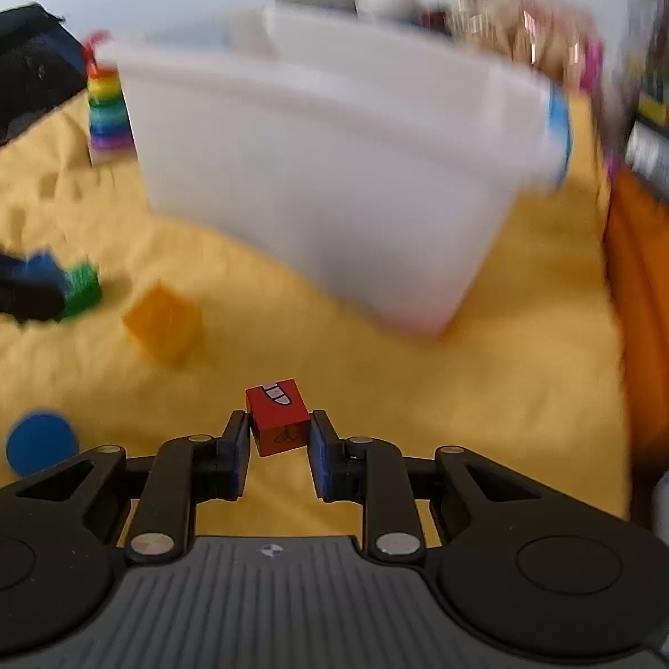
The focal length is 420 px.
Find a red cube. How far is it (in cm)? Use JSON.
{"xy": [278, 415], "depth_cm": 12.3}
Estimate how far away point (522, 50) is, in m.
0.372
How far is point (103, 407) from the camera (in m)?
0.195
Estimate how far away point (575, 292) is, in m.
0.262
